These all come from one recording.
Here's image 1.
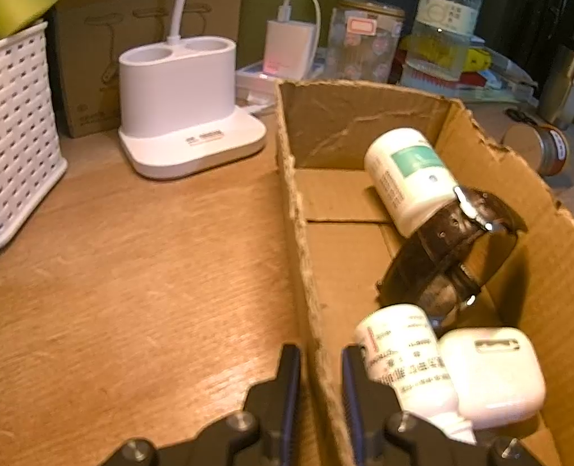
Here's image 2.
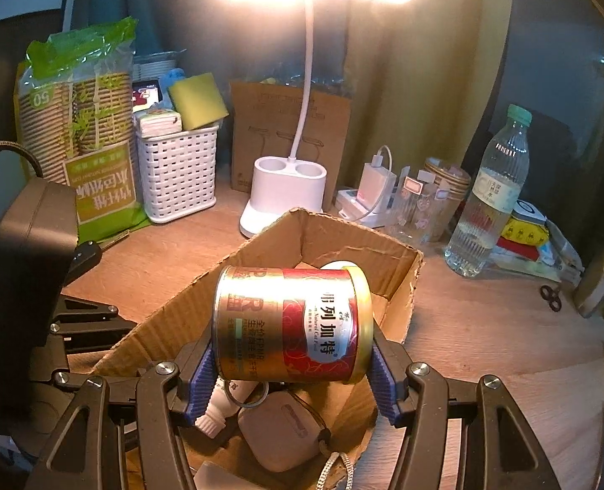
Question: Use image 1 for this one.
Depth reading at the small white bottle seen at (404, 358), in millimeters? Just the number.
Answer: 106

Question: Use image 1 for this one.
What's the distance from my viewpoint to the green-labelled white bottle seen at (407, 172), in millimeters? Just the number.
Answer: 173

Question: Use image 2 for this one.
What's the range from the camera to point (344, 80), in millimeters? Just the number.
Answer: 350

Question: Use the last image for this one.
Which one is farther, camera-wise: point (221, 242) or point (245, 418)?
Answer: point (221, 242)

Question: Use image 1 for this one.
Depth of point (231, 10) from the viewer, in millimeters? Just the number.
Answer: 253

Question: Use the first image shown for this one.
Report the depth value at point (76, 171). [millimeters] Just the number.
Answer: 223

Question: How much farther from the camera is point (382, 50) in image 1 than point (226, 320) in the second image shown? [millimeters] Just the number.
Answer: 179

